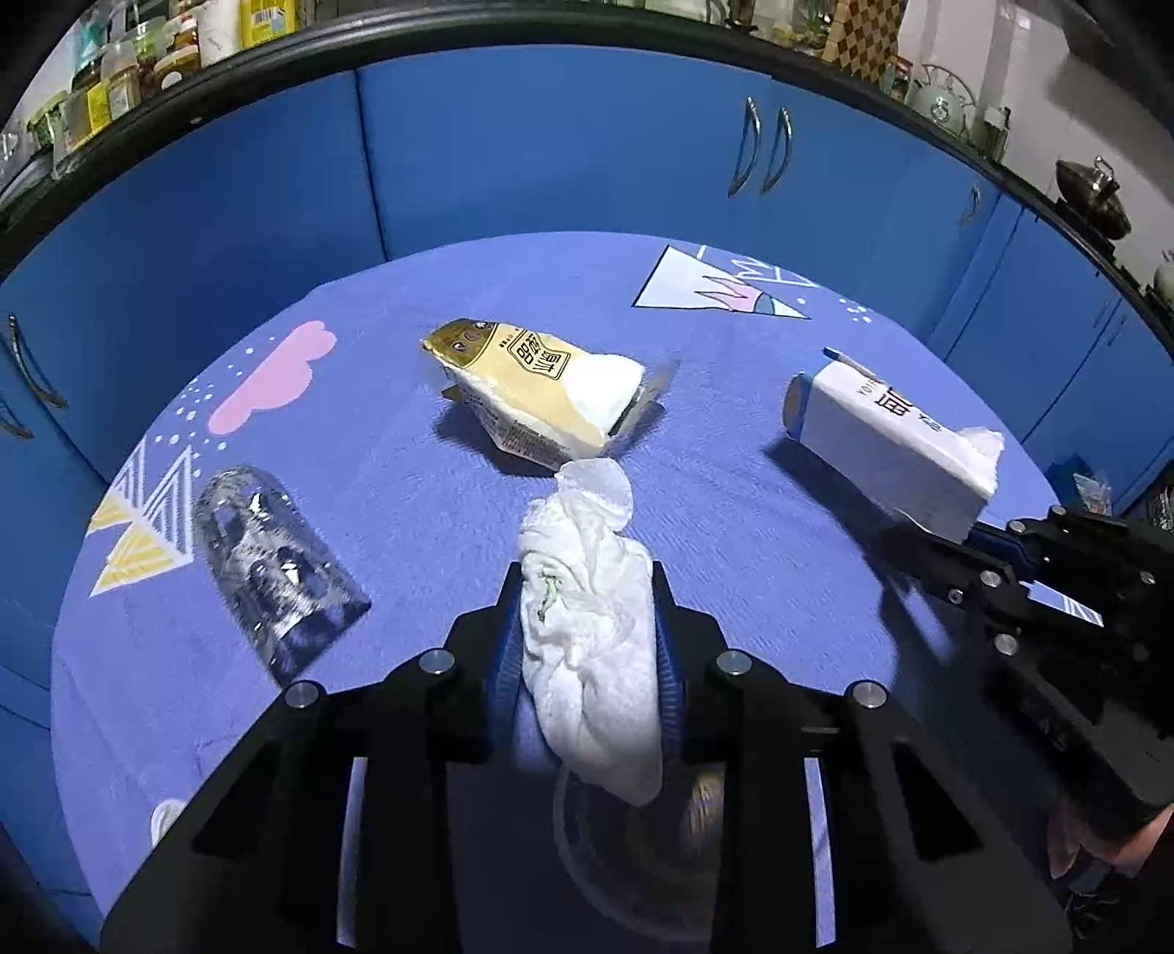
Input: Does the yellow packet measure more than 0.09 m in width? Yes or no?
Output: no
Input: Relative to the crumpled white tissue wad seen at 588,624, how far left/right, up/down and forward/back is the yellow packet seen at 536,397, using the camera's directions? Use metres. Positive means right and down and forward.
Output: [-0.017, -0.060, 0.056]
